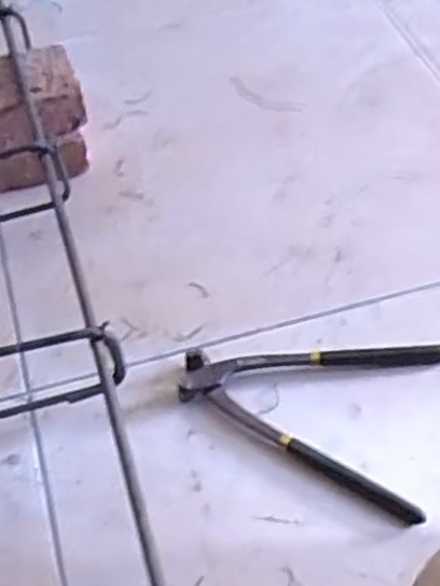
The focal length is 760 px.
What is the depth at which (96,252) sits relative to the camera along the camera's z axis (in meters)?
0.704

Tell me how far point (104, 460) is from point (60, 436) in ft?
0.137

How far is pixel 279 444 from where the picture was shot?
0.563 metres

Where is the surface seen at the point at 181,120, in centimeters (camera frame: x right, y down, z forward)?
(-4.0, -18.1, 83.8)

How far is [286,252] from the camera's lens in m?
0.701

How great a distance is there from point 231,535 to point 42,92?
1.464ft

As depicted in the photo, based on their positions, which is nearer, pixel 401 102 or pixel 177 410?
pixel 177 410

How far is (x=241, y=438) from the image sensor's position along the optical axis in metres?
0.571

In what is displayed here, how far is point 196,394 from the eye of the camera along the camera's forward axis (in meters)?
0.590

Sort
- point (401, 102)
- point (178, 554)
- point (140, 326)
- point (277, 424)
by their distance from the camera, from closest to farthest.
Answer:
point (178, 554) < point (277, 424) < point (140, 326) < point (401, 102)

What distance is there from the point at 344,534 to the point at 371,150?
0.422 meters

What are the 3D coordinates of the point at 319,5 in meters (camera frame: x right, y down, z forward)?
(0.122, -0.346, 0.980)

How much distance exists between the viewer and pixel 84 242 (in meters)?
0.714

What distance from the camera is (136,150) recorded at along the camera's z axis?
0.812 meters

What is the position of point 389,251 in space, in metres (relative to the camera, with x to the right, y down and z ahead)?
(0.154, -0.036, 0.699)

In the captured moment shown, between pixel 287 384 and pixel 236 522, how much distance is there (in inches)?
4.82

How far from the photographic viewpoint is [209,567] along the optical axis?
50.9 cm

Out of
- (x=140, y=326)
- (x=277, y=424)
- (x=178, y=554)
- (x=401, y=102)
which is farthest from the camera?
(x=401, y=102)

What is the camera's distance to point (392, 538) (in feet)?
1.691

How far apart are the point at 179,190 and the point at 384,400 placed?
30.4cm

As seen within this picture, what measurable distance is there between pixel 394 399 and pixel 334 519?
0.115 m
